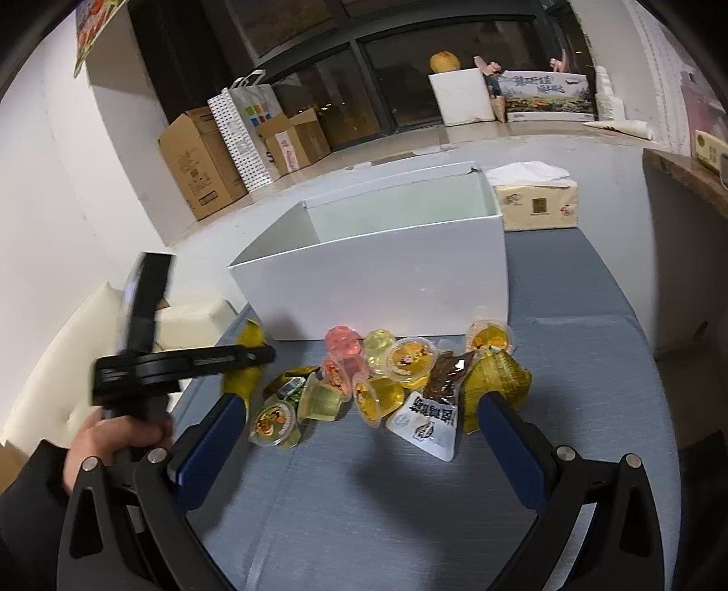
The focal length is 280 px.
Distance from camera to point (x=209, y=137) minus distance to point (x=573, y=351): what is it? Tell me briefly.
Answer: Looks like 0.495 m.
Locate the open white box and estimate the distance from the camera (m).
Answer: (x=387, y=277), 0.240 m
camera to the brown-and-white snack packet distance pls
Tell me briefly.
Answer: 0.205 m.
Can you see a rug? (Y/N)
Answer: N
Give the pixel coordinates of any pouch.
Answer: (x=241, y=382)
